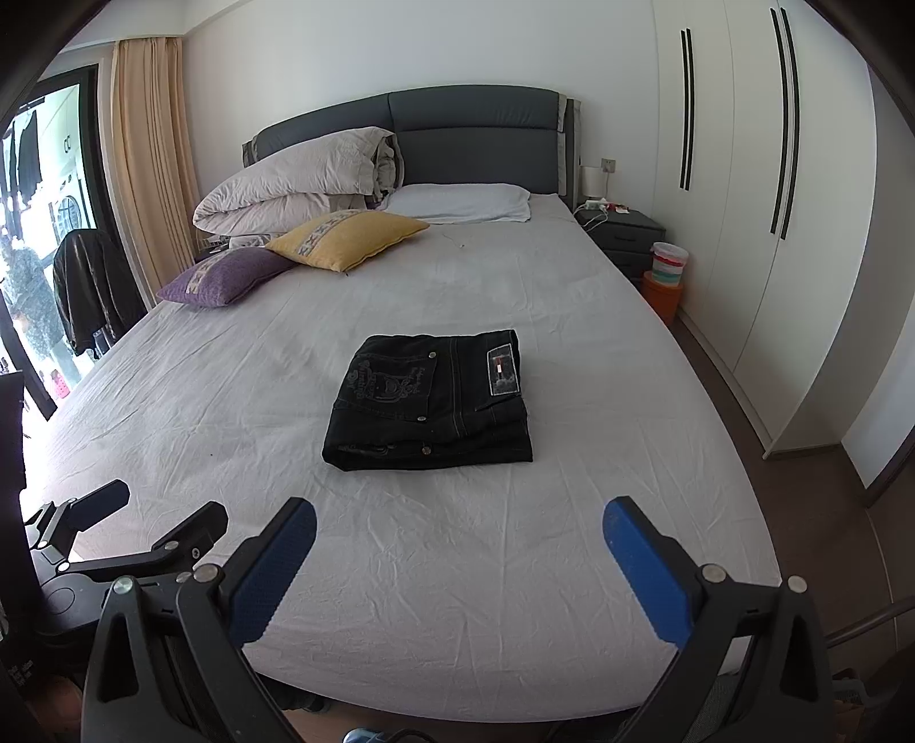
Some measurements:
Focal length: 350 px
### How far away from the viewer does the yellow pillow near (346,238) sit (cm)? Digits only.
89.7

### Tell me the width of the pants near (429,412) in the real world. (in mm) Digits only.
236

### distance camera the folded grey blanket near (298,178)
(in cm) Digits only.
113.3

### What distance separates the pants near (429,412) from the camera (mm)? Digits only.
424

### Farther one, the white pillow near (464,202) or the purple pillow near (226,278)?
white pillow

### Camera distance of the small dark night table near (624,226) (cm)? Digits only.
148.5

